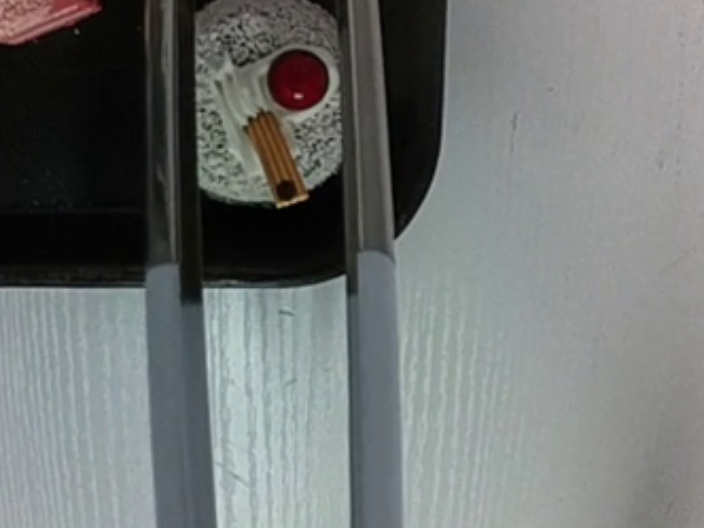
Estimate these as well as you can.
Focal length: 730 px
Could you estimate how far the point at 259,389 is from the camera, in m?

0.211

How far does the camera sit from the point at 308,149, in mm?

164

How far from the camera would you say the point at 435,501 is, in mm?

229

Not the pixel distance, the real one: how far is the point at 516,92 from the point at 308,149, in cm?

6.9

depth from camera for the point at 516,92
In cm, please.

19.8

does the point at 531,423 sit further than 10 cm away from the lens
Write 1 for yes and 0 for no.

1

